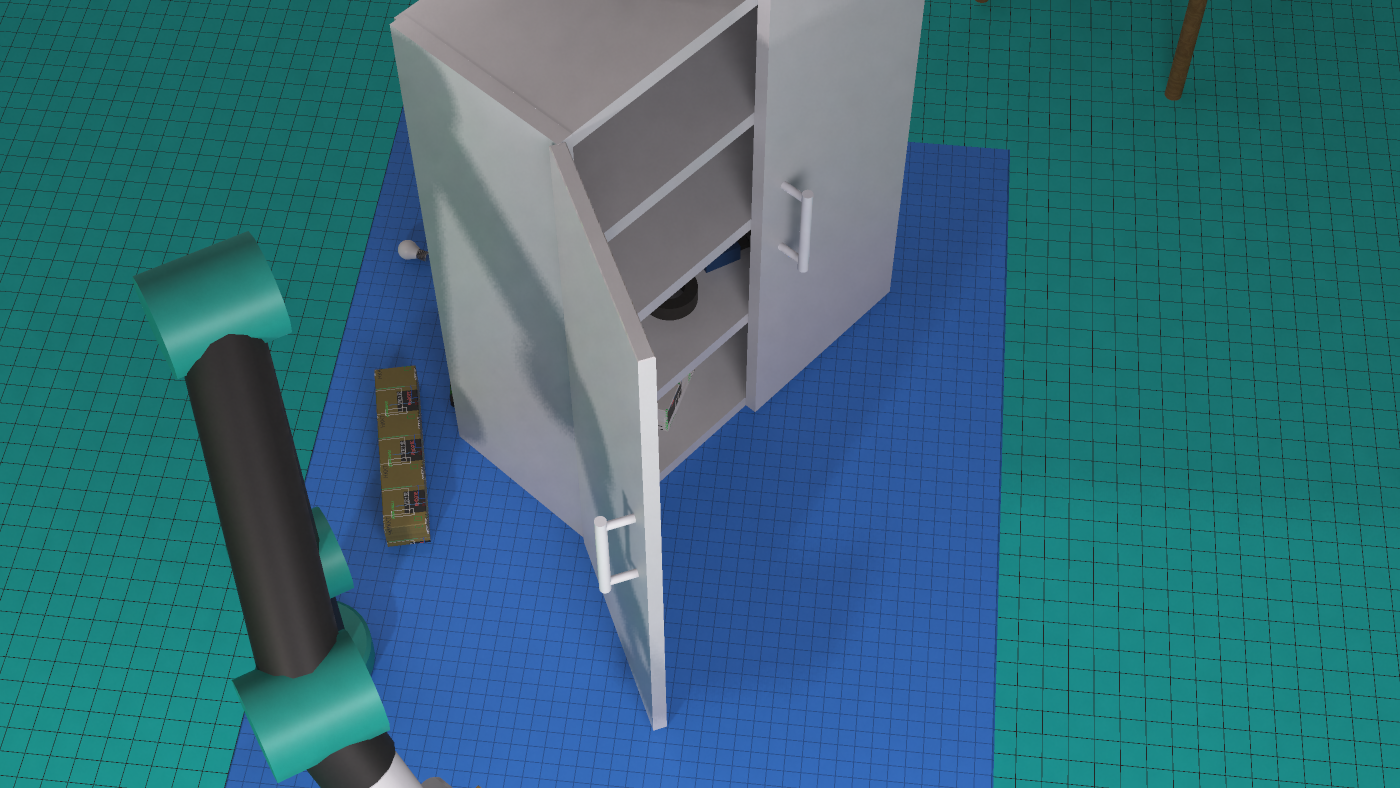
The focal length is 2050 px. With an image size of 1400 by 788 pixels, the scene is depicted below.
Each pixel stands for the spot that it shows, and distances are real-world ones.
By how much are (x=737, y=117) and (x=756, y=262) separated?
20.7 cm

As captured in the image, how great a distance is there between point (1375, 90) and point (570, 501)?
1.940 metres

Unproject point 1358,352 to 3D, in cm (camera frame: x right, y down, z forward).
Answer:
(99.9, -6.3, 311.1)

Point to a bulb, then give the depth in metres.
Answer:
[412,251], 2.326 metres

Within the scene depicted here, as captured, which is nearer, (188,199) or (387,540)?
(387,540)

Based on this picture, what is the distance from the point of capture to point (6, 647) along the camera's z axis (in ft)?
9.246

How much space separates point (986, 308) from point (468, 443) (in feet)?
1.961

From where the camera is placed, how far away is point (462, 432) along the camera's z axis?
7.174 ft

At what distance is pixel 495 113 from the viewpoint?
1.670 metres

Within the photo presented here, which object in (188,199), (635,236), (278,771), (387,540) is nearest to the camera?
(278,771)

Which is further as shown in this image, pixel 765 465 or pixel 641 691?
pixel 765 465

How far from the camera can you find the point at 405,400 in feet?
7.160

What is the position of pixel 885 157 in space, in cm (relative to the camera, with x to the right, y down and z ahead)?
(18.9, -24.1, 209.0)

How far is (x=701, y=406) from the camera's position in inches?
86.74

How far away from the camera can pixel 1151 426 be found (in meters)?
3.032

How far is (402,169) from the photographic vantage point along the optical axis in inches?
95.34

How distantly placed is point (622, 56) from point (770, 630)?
2.141 feet

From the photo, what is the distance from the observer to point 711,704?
201.5 centimetres
